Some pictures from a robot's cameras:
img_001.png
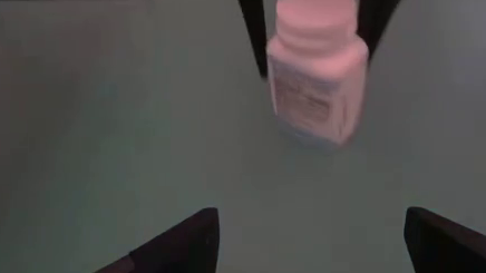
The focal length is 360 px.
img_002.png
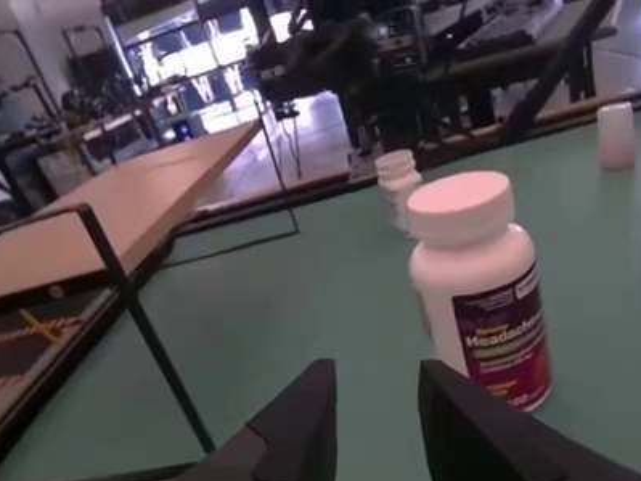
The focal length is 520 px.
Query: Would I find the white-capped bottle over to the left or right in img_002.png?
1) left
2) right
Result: 2)
